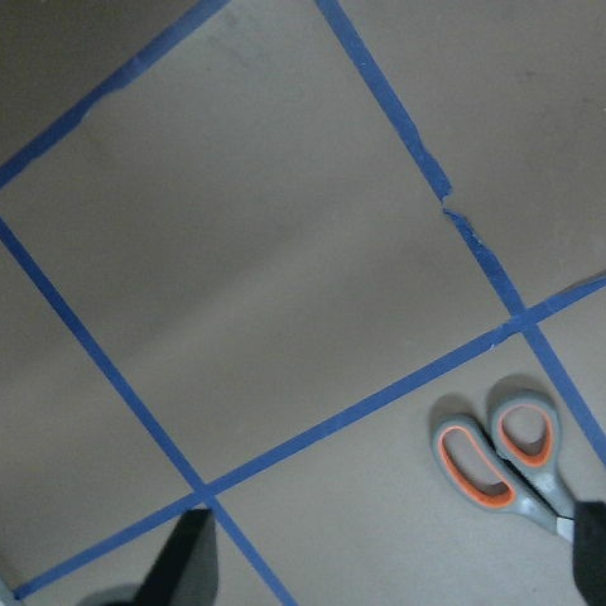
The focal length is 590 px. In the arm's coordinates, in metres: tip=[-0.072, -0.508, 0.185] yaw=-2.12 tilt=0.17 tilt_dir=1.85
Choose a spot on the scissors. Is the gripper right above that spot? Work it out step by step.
Scissors: at (528, 489)
Spot straight below the gripper: (406, 328)
Error right in the image ≈ 0.073 m
Error up in the image ≈ -0.100 m
Image right, in the arm's axes = (cos(yaw), sin(yaw)) = (cos(-2.12), sin(-2.12)) = (-0.522, -0.853)
Image up, in the arm's axes = (-sin(yaw), cos(yaw)) = (0.853, -0.522)
Move = error right * image right + error up * image up = 0.073 * (-0.522, -0.853) + (-0.100) * (0.853, -0.522) = (-0.123, -0.010) m
New position = tip + move = (-0.072, -0.508) + (-0.123, -0.010) = (-0.195, -0.518) m
Length of the move = sqrt((-0.123)^2 + (-0.010)^2) = 0.123 m
Lined up (within 0.02 m)? 0.123 >= 0.02, so no
